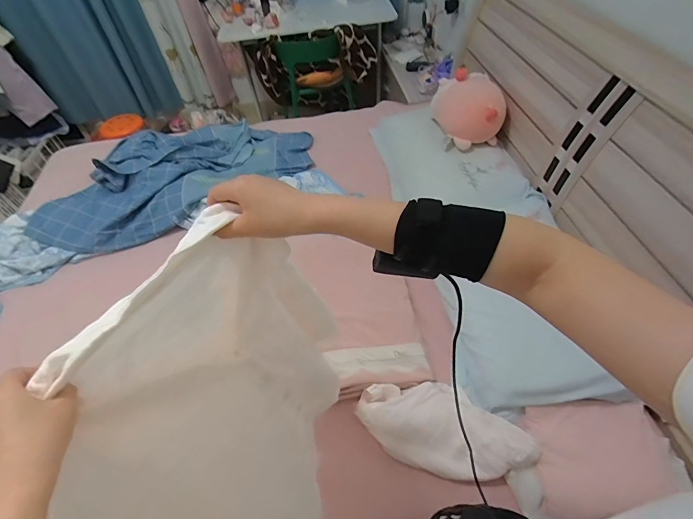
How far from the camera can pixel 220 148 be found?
167.9 cm

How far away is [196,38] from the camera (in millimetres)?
2332

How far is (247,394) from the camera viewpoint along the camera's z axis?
0.487 metres

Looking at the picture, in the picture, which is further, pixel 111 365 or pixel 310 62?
pixel 310 62

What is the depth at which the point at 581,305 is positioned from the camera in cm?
27.8

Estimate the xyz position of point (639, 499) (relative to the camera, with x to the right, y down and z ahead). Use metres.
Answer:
(0.553, 0.453, 0.681)

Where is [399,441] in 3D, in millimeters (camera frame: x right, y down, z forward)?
(122, 420, 833)

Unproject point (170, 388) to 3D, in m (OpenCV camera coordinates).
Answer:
(-0.198, 0.146, 0.407)

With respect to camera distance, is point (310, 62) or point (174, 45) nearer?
point (310, 62)

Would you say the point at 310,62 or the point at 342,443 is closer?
the point at 342,443

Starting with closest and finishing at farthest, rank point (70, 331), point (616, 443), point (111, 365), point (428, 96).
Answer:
point (111, 365) → point (616, 443) → point (70, 331) → point (428, 96)

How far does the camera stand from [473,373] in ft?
3.049

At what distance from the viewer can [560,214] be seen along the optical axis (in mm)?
1128

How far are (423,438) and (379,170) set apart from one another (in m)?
1.463

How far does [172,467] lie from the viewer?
43.9cm

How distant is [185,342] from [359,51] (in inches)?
84.41

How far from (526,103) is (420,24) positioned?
142.8 cm

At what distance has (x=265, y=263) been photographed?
421 millimetres

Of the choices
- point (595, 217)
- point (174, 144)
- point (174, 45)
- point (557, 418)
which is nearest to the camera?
point (557, 418)

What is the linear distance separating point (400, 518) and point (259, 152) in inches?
59.19

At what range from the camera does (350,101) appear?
2.497m

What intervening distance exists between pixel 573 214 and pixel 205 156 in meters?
1.428

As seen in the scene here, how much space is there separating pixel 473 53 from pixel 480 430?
151.0 cm
